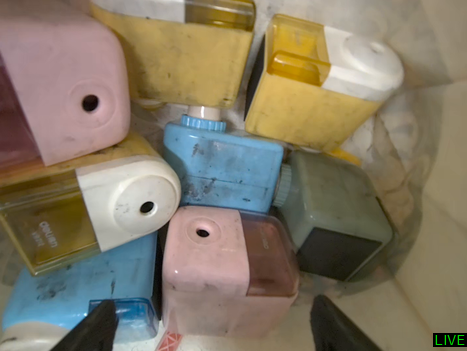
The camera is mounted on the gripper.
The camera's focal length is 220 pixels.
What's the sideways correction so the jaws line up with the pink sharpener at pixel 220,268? 0.2 inches to the right
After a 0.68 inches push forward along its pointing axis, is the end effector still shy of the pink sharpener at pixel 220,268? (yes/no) yes
